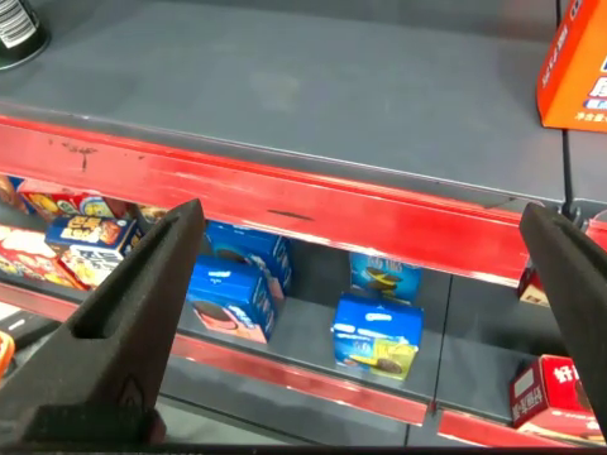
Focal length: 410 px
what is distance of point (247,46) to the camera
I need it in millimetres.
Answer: 293 millimetres
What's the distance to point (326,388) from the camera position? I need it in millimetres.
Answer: 616 millimetres
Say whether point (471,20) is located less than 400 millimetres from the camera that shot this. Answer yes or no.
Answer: yes
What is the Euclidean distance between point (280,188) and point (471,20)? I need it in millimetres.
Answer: 191 millimetres
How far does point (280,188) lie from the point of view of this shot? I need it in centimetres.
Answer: 23.5 centimetres
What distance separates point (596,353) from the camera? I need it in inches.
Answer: 3.2 inches
